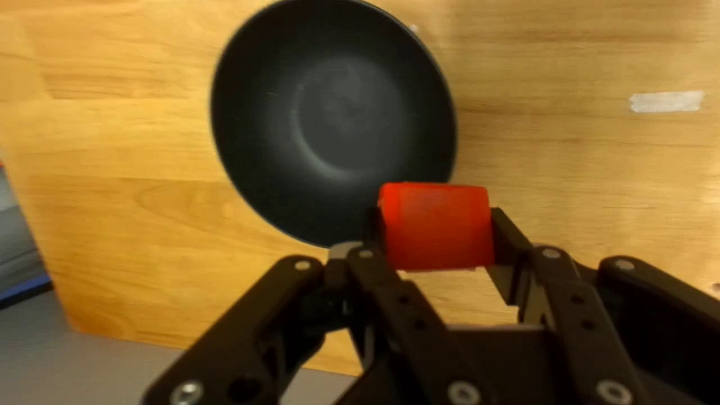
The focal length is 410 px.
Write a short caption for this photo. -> Gripper holding a red block near a bowl
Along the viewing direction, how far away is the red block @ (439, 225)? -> 15.2 centimeters
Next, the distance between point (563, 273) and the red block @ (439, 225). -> 4.7 centimeters
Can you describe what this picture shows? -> A black gripper holds a red block beside the rim of a round black bowl, seen from above on a wooden surface.
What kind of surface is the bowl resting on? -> A light wooden surface
